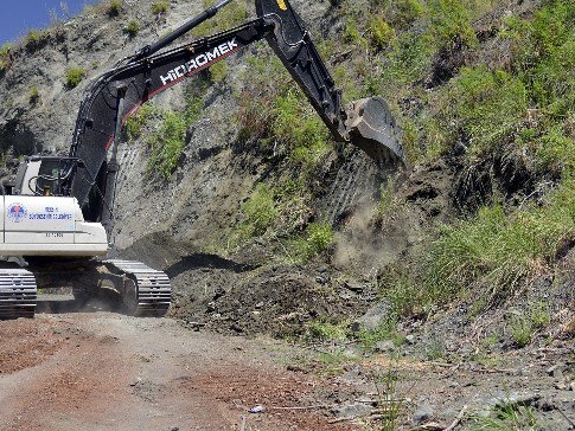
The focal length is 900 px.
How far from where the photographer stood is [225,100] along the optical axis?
22521mm

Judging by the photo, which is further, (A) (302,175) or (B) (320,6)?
(B) (320,6)

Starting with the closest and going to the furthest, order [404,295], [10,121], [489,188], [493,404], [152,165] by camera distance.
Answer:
1. [493,404]
2. [404,295]
3. [489,188]
4. [152,165]
5. [10,121]

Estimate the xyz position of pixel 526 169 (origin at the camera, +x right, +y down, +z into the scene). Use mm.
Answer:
(3358, -640, 12539)

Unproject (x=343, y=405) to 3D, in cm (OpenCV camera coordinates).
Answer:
(44, 151, 709)

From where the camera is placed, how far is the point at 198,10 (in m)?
27.7

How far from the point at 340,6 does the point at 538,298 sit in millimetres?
15073

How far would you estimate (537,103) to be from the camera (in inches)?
527

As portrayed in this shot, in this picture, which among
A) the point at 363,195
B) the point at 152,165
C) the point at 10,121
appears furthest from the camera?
the point at 10,121

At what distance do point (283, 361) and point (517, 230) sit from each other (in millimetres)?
3184

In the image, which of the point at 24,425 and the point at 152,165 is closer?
the point at 24,425

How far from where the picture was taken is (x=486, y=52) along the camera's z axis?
15872 mm

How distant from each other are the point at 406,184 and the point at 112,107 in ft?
16.2

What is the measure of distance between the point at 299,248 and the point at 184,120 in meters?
8.78

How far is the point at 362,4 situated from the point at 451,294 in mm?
13264

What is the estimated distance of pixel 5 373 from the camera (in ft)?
29.5

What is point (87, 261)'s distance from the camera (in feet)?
48.7

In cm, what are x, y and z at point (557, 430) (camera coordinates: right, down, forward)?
(154, 122, 508)

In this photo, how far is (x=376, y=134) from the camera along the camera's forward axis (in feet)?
48.6

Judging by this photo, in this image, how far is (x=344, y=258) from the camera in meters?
14.7

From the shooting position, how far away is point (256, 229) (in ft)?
57.4

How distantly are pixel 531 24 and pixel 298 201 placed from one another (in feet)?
17.7

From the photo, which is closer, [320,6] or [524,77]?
[524,77]
